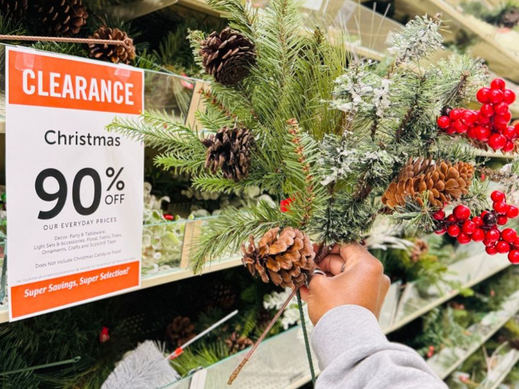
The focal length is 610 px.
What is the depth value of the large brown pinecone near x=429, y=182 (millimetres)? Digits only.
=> 571
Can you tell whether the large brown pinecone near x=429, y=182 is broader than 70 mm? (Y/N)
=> N
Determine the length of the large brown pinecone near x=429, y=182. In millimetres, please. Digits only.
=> 85
